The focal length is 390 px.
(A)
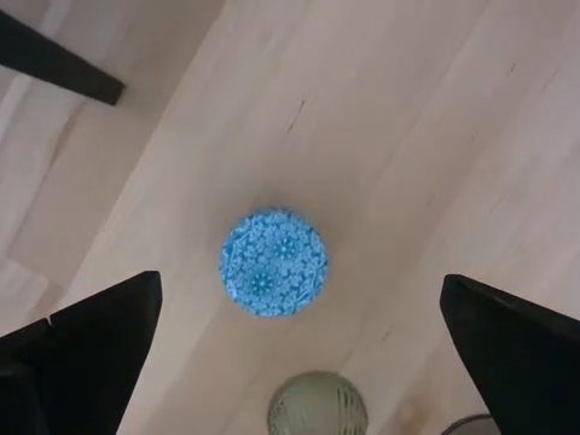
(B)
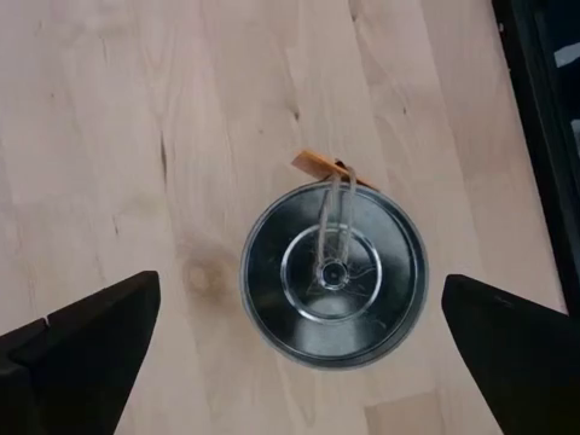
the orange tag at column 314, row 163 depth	16.9 cm
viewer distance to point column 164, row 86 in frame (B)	24.6 cm
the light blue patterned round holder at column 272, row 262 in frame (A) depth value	22.0 cm
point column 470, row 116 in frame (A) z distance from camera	25.7 cm
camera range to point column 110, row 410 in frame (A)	7.9 cm
